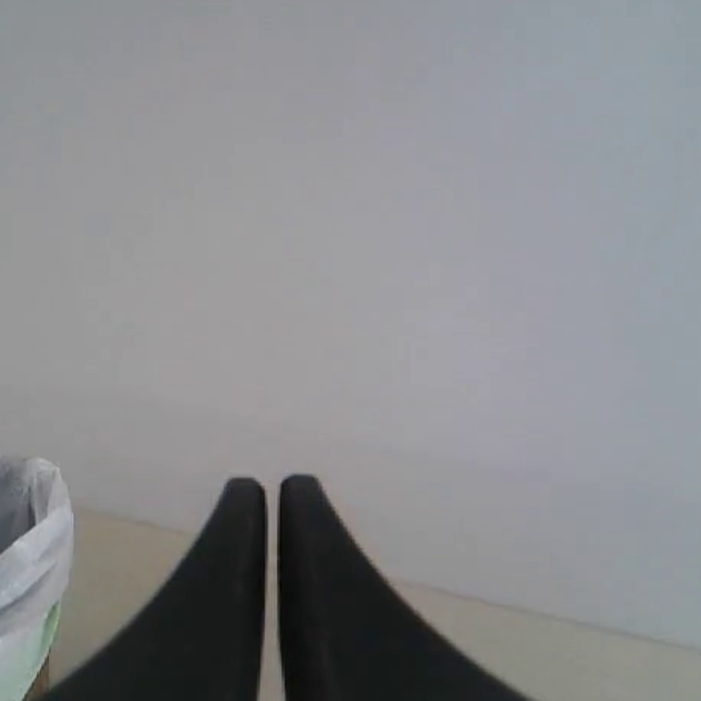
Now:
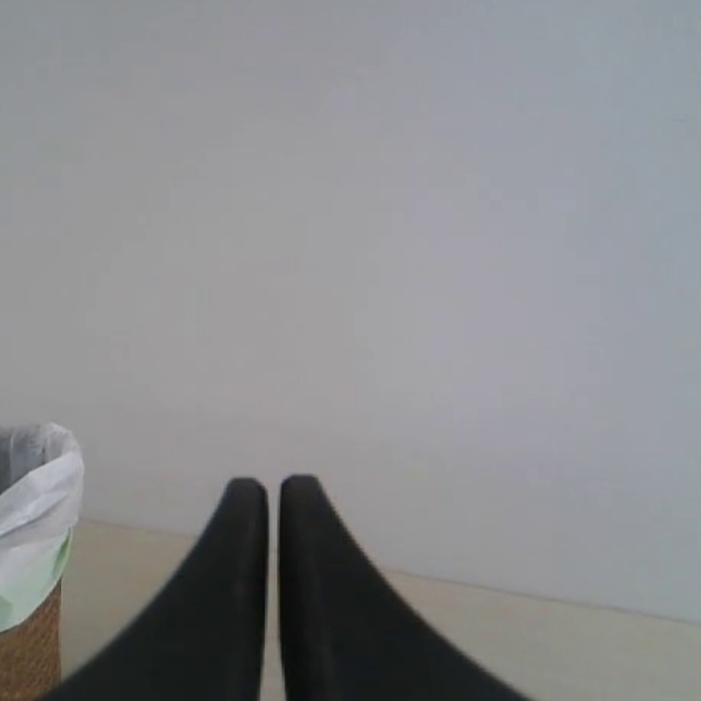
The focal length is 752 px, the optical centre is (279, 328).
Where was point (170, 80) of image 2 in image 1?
[171, 59]
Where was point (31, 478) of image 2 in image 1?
[17, 548]
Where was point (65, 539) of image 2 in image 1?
[54, 604]
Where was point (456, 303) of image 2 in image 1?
[484, 326]
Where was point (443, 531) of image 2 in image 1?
[451, 548]
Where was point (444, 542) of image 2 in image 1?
[452, 558]
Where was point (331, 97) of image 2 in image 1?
[357, 91]
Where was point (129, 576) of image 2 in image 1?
[123, 577]
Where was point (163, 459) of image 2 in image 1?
[158, 458]
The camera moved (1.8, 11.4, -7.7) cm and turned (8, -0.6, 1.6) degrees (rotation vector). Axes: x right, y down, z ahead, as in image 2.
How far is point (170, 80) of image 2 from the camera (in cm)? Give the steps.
In image 1: (171, 59)
Lens distortion: small
With the camera's turn undone = (171, 59) rotated by (-8, 0.6, -1.6) degrees = (177, 176)
Shift in y = 176 - 80 = 96 px
Pixels from centre = 176 - 328 = -152 px
Depth = (focal length * move down - pixels from centre * move ahead) / shift = (752 * 11.4 - (-152) * (-7.7)) / 96 = (8572.8 - 1170.4) / 96 = 7402.4 / 96 = 77.1 cm
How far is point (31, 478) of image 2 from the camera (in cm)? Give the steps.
In image 1: (17, 548)
Lens distortion: small
With the camera's turn undone = (17, 548) rotated by (-8, 0.6, -1.6) degrees = (20, 674)
Shift in y = 674 - 478 = 196 px
Pixels from centre = 674 - 328 = 346 px
Depth = (focal length * move down - pixels from centre * move ahead) / shift = (752 * 11.4 - 346 * (-7.7)) / 196 = (8572.8 - (-2664.2)) / 196 = 11237 / 196 = 57.3 cm
